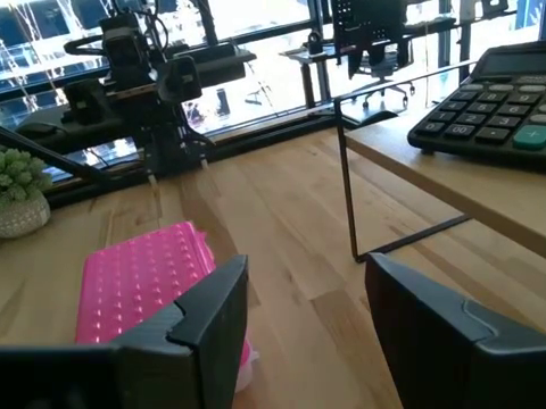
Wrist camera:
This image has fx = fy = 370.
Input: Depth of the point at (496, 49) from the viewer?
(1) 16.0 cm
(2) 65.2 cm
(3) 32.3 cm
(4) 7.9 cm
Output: (3) 32.3 cm
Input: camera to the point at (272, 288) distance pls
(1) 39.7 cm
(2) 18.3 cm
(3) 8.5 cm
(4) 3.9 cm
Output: (1) 39.7 cm
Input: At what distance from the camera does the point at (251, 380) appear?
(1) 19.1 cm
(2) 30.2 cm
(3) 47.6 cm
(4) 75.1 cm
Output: (2) 30.2 cm
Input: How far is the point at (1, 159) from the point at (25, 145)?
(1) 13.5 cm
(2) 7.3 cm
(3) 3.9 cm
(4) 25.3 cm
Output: (2) 7.3 cm
